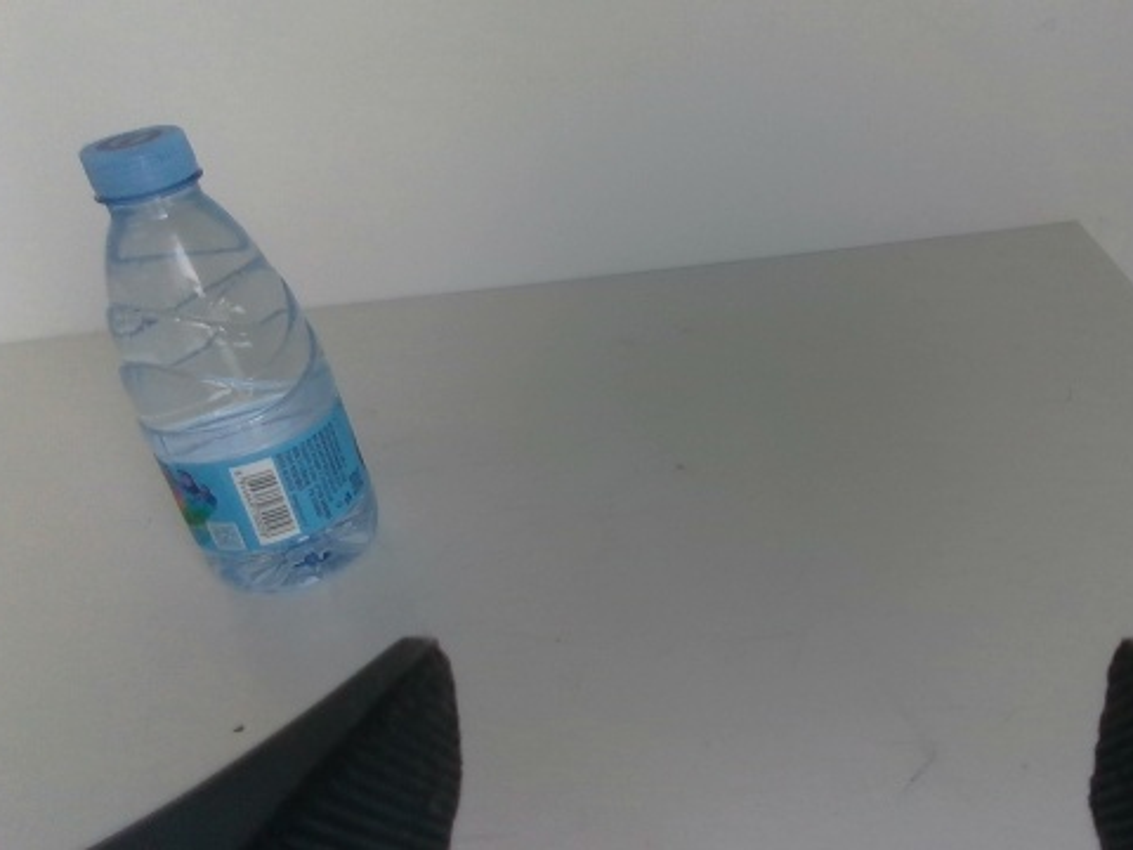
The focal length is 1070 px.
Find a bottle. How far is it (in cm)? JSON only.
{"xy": [230, 381], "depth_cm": 35.7}
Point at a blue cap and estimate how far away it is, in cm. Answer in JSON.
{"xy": [140, 164], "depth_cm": 33.0}
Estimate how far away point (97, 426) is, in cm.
53.2
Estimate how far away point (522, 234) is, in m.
0.612
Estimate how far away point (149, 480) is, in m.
0.481
